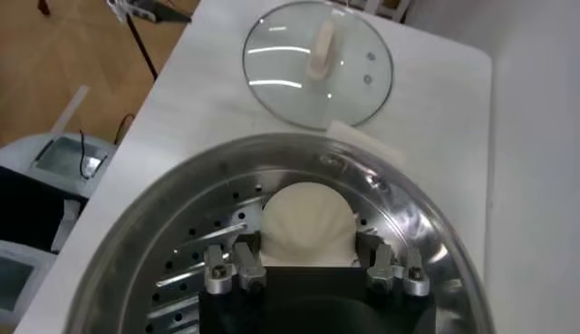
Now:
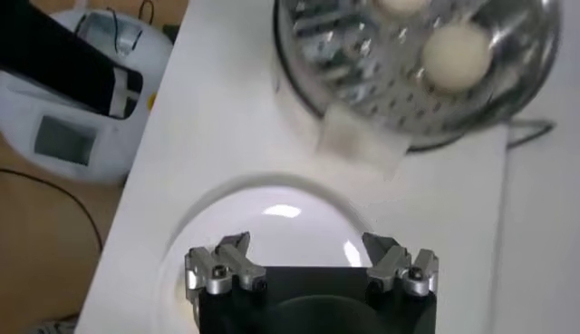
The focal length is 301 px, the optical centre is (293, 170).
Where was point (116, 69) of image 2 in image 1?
[67, 201]
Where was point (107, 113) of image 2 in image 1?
[49, 250]
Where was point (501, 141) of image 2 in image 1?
out of view
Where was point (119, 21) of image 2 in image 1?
[86, 145]
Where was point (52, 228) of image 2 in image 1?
out of view
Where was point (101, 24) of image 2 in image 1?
[70, 147]
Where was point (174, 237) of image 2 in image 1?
out of view
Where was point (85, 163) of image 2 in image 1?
[11, 307]
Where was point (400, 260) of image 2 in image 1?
on the gripper
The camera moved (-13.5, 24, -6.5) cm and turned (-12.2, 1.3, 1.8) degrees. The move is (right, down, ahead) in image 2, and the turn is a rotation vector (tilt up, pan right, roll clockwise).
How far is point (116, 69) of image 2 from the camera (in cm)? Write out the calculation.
Same point in image 1: (67, 201)
Lens distortion: small
With the camera's turn undone = (67, 201) rotated by (12.2, -1.3, -1.8) degrees = (57, 144)
Parallax in y = 144 − 69 = 75 px
Pixels from centre = 144 − 170 = -26 px
Depth = (focal length × move down − pixels from centre × move ahead) ÷ parallax = (301 × 24 − (-26) × (-6.5)) ÷ 75 = (7224 − 169) ÷ 75 = 7055 ÷ 75 = 94.1 cm
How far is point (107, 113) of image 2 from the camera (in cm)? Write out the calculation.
Same point in image 1: (49, 250)
Lens distortion: small
With the camera's turn undone = (49, 250) rotated by (12.2, -1.3, -1.8) degrees = (48, 192)
Parallax in y = 192 − 113 = 79 px
Pixels from centre = 192 − 170 = 22 px
Depth = (focal length × move down − pixels from centre × move ahead) ÷ parallax = (301 × 24 − 22 × (-6.5)) ÷ 79 = (7224 − (-143)) ÷ 79 = 7367 ÷ 79 = 93.3 cm
